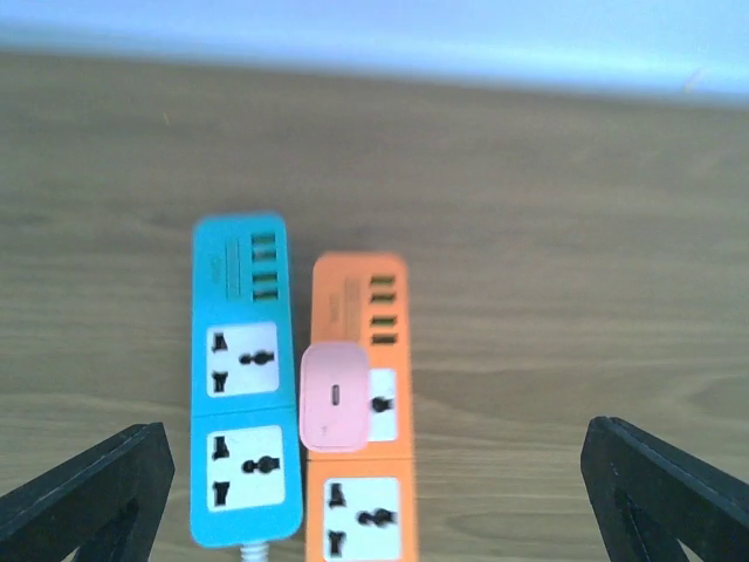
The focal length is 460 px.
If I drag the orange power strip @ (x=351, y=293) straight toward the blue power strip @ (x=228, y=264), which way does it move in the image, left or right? Left
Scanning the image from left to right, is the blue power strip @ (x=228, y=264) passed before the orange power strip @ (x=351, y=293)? Yes
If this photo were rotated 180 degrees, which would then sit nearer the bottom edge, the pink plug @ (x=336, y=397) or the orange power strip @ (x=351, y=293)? The orange power strip
